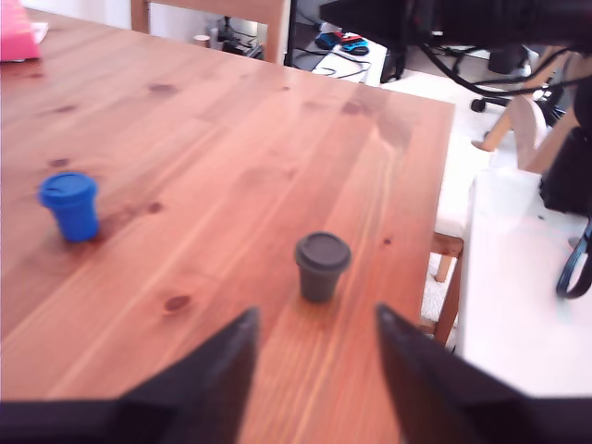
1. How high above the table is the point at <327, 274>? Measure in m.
Around 0.038 metres.
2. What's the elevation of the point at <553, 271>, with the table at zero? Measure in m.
Around 0.017 metres.
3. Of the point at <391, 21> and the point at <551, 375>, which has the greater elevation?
The point at <391, 21>.
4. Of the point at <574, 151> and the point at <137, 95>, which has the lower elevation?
The point at <137, 95>.
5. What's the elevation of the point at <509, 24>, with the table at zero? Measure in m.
Around 0.150 metres.
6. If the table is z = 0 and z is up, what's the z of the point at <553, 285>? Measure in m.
Around 0.017 metres.
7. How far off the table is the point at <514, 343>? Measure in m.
Around 0.015 metres.
